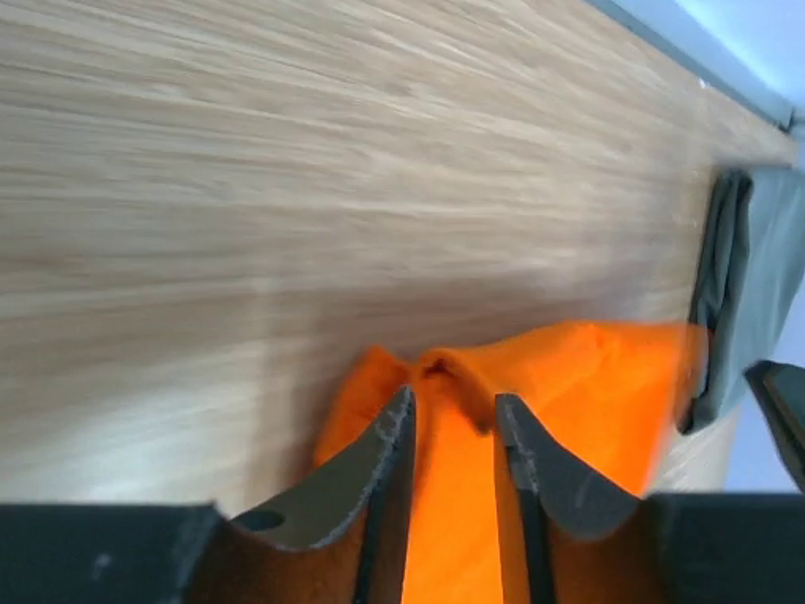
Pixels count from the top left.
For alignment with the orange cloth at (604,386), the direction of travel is right.
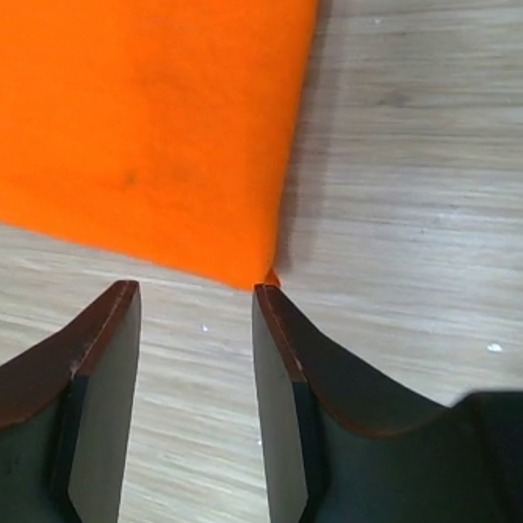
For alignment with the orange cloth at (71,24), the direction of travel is left.
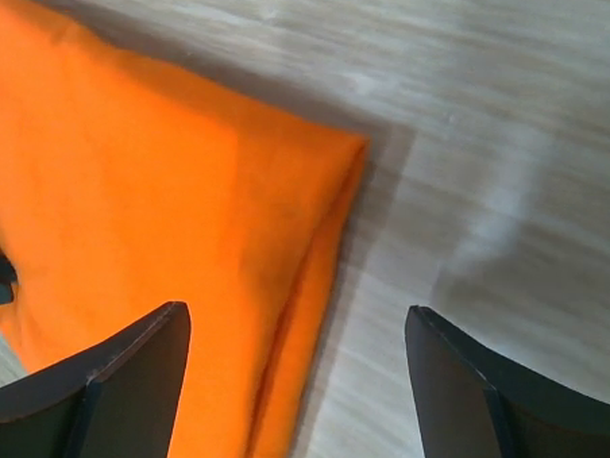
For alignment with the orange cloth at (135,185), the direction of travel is left.
